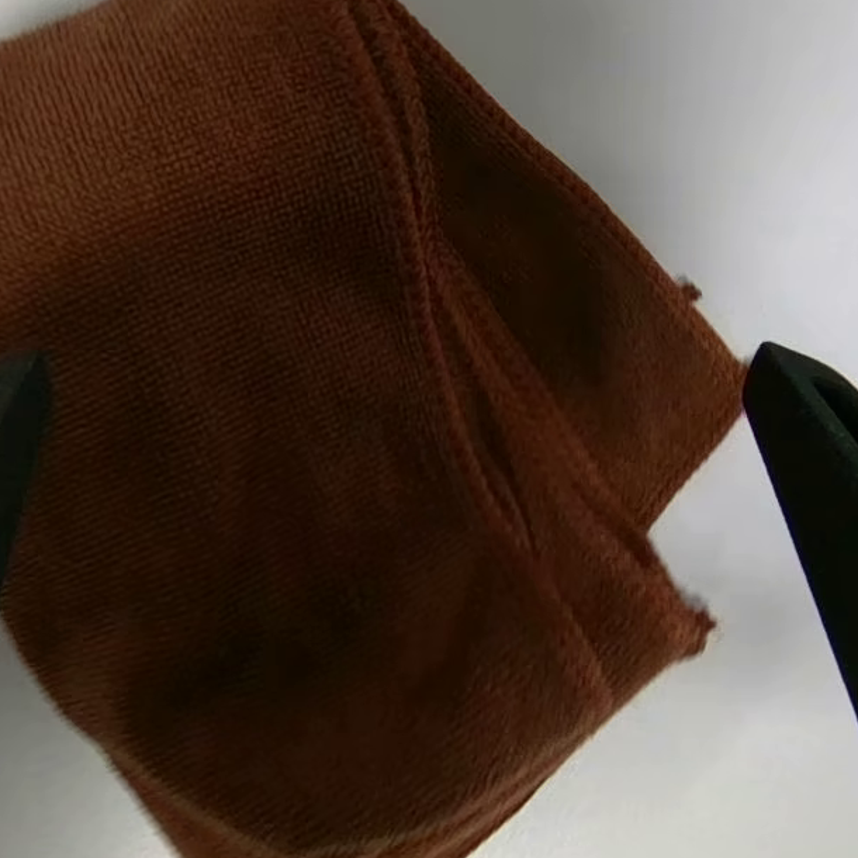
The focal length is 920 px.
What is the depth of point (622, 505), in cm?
17.5
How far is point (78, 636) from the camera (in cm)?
15.5
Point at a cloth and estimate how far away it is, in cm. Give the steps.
Location: (279, 462)
Opposite edges: (8, 39), (577, 748)
Span in pixels = √((577 - 8)² + (748 - 39)²) = 909 px
Physical span ≈ 15.4 cm
Depth = focal length · physical span / span in pixels = 920 · 15.4 / 909 = 15.6 cm
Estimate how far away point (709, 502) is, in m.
0.204
